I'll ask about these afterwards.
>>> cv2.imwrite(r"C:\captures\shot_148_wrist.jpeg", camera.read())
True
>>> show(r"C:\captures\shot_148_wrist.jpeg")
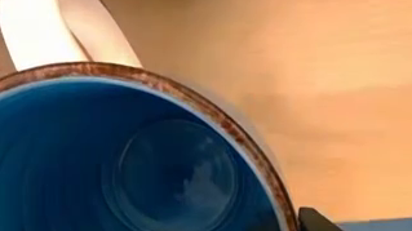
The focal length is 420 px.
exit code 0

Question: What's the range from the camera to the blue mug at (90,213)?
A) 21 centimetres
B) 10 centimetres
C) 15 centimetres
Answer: C

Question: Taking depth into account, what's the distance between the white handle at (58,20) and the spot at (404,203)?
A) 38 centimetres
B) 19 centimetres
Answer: B

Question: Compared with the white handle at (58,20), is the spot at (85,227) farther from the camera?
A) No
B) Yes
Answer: B

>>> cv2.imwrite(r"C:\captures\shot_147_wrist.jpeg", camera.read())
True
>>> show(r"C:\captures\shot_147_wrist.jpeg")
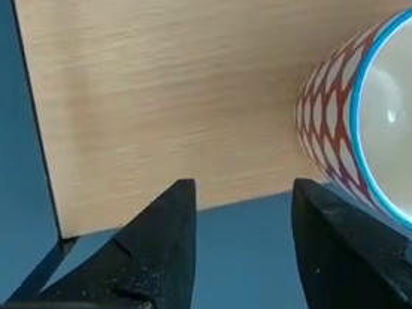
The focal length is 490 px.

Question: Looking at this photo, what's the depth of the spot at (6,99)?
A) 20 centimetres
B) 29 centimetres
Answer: B

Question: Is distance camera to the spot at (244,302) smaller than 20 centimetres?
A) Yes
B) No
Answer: B

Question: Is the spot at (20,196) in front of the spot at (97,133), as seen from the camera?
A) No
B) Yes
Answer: A

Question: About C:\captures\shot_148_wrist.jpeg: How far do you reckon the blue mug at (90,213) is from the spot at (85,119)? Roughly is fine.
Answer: 4 centimetres

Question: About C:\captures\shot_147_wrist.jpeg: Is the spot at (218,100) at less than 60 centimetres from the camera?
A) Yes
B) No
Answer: A

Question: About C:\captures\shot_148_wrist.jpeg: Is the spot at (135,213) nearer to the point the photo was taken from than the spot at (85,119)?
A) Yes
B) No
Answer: B

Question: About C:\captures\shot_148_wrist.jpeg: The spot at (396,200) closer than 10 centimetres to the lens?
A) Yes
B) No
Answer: B

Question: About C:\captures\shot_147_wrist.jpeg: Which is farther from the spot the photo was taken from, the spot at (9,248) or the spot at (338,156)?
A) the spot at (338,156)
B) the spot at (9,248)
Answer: B

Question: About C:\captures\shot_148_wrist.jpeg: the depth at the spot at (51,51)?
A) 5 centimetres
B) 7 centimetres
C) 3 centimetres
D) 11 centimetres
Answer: D

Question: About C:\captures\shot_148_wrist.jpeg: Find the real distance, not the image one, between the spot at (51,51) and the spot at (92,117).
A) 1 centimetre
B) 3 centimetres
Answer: B

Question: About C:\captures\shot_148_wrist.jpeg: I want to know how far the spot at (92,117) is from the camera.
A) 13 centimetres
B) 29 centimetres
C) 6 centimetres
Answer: A

